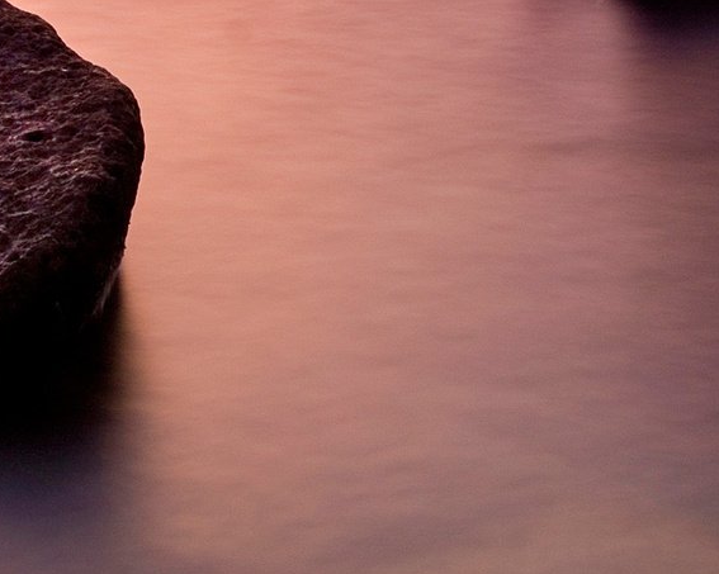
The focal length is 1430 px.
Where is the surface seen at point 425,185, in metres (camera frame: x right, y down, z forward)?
(0.25, -0.39, 5.51)

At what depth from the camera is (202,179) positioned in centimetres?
553

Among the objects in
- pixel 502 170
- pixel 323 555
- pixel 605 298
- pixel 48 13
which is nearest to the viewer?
pixel 323 555

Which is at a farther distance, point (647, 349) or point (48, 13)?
point (48, 13)

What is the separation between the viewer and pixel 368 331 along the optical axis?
13.6ft

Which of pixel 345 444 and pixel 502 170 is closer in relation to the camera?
pixel 345 444

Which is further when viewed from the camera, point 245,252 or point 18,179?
point 245,252

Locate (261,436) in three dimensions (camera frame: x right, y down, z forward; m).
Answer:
(-0.24, 0.37, 3.59)

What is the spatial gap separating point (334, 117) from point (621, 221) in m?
1.72

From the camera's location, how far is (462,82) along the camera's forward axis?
7098 millimetres

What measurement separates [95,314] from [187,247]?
76cm

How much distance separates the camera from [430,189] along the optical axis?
5.46 metres

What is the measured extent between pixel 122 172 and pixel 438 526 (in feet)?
4.33

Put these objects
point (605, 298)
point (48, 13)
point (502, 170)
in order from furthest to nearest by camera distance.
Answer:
point (48, 13) → point (502, 170) → point (605, 298)

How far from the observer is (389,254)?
474 centimetres

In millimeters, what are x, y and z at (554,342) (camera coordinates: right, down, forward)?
(550, 154, 4101)

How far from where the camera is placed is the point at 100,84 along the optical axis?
4.07 meters

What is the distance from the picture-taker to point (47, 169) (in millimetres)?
3763

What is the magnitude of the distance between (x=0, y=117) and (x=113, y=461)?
1.14m

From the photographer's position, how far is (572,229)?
5.05 m

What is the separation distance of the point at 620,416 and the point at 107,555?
1360 mm

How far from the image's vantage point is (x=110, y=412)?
364cm

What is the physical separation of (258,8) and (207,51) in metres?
1.16
